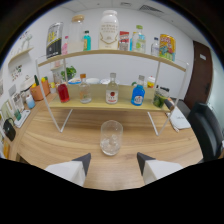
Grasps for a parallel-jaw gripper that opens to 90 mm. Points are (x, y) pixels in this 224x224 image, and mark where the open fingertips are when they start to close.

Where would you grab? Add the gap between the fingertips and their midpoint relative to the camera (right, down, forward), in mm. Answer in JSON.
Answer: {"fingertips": [[97, 133], [125, 135]], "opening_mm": 83, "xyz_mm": [-1, 66, 254]}

